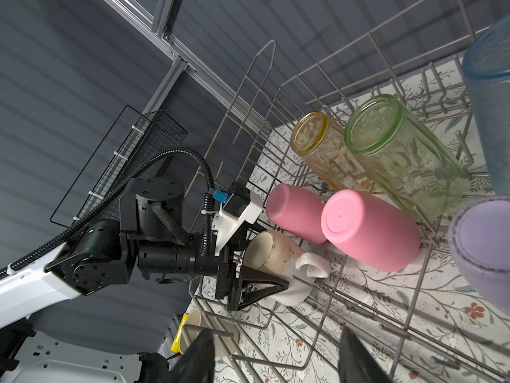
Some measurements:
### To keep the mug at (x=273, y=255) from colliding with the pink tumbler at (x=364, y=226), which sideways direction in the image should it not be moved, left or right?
right

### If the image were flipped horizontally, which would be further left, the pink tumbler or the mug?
the pink tumbler

